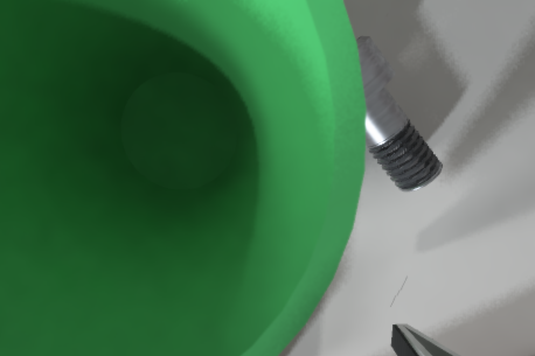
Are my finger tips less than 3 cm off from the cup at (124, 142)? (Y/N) N
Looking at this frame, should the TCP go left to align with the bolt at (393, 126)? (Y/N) N
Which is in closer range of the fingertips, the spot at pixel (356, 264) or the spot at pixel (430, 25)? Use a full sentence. Out of the spot at pixel (356, 264) and the spot at pixel (430, 25), the TCP is closer to the spot at pixel (356, 264).
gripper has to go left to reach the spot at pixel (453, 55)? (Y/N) N
